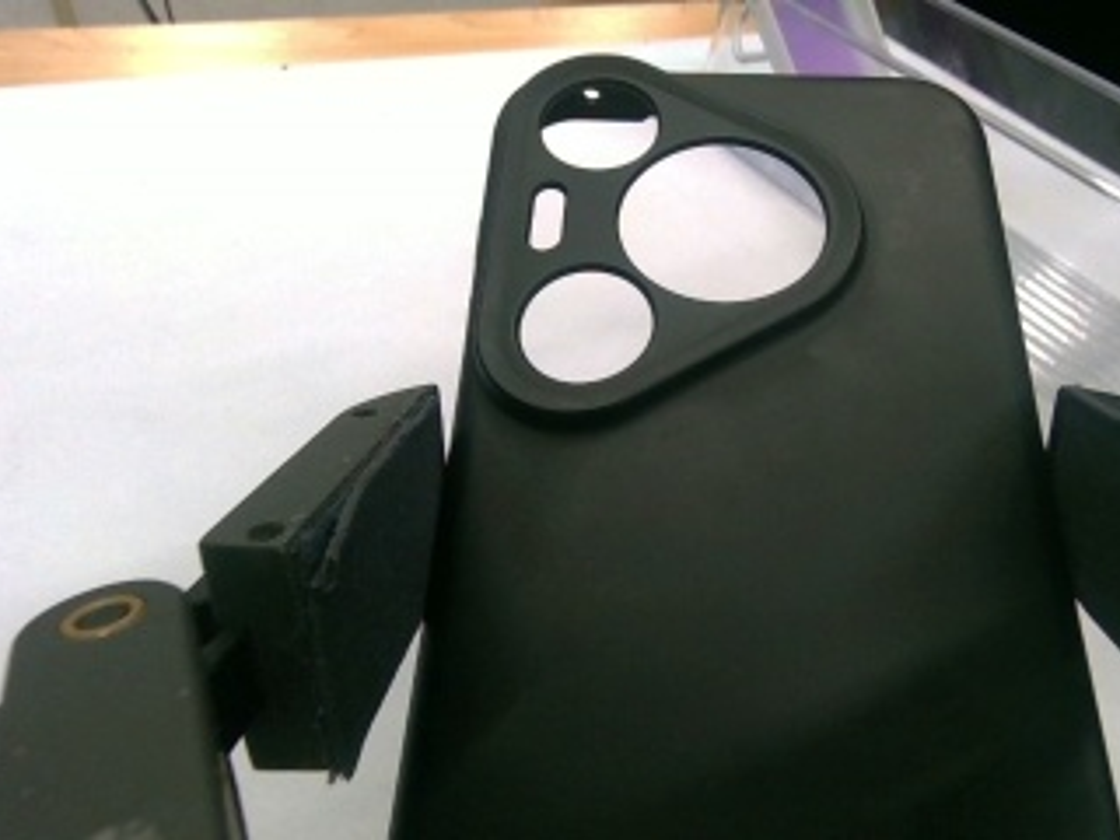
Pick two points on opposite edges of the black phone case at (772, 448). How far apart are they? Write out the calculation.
Physical size ~ 6.7 cm
Opposite edges: (453, 448), (1041, 448)
Size in the image = 1041 - 453 = 588 px
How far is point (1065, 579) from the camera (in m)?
0.080
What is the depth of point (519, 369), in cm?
8.8
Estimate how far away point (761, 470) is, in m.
0.083
